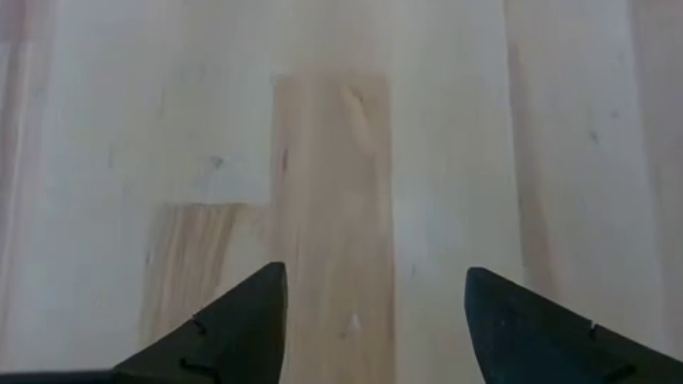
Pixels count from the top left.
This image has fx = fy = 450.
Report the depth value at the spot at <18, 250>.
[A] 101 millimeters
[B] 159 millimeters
B
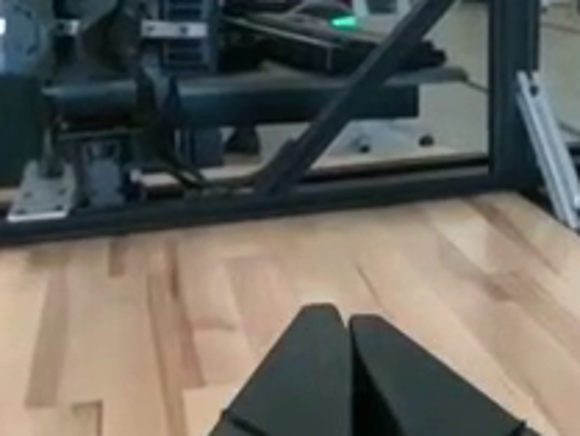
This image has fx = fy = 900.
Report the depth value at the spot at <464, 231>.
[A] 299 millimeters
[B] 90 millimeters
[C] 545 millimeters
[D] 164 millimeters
C
